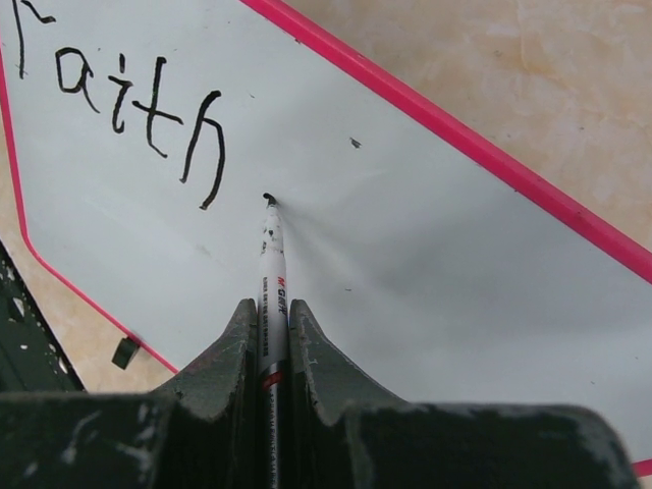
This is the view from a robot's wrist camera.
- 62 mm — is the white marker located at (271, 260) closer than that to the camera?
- No
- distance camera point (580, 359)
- 160 mm
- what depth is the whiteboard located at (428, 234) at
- 159 mm
